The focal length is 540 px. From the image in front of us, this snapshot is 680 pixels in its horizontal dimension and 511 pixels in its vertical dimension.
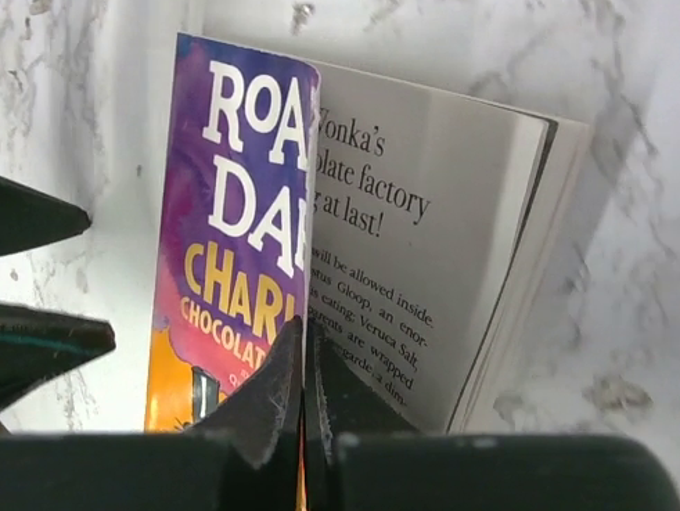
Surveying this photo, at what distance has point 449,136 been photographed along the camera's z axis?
12.4cm

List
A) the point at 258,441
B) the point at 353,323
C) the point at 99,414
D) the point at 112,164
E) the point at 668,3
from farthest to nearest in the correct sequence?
the point at 99,414 → the point at 112,164 → the point at 353,323 → the point at 668,3 → the point at 258,441

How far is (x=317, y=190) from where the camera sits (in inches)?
6.05

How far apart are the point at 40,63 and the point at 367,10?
19.7 centimetres

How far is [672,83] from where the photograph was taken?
0.104 m

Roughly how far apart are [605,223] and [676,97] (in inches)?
1.05

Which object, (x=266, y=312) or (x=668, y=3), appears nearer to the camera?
(x=668, y=3)

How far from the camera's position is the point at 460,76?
0.130m

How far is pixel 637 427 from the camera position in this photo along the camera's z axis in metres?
0.118

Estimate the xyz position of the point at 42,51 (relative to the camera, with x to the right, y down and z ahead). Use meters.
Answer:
(-0.146, -0.100, 0.257)

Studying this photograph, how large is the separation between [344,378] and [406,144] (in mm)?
60

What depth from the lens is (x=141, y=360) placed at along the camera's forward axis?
246mm

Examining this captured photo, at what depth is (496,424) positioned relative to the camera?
139 millimetres

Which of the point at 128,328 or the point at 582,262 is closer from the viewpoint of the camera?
the point at 582,262

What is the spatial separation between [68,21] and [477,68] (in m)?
0.198

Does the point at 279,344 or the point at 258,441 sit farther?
the point at 279,344

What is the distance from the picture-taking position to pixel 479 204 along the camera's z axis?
0.121 metres

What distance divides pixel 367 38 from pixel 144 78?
0.106 meters

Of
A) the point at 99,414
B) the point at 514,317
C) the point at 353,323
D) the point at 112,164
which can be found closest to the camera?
the point at 514,317

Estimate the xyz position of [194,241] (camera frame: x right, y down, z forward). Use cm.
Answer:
(-5.0, -0.5, 18.3)

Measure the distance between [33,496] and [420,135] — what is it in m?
0.113

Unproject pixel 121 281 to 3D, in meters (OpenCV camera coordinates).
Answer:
(-0.102, 0.012, 0.246)

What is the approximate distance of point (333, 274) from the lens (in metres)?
0.156
